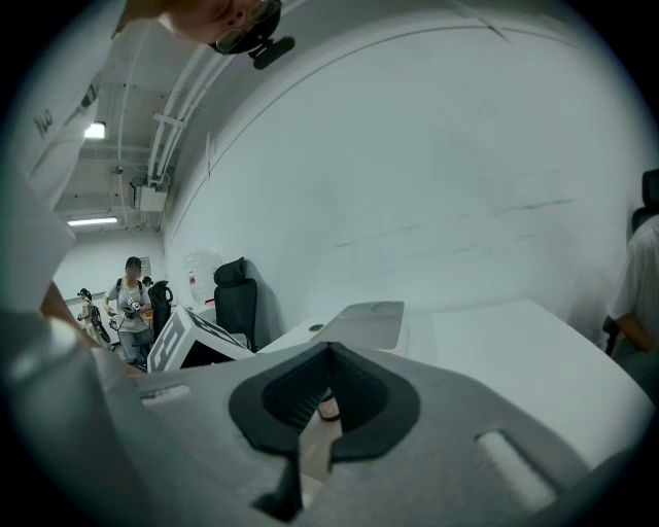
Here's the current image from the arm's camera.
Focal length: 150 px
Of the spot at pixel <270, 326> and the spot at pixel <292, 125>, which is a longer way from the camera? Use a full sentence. Of the spot at pixel <270, 326> and the spot at pixel <292, 125>, the more remote from the camera is the spot at pixel <270, 326>.
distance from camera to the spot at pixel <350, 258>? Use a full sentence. The spot at pixel <350, 258> appears at a camera distance of 63.1 cm.
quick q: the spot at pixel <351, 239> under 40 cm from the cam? no
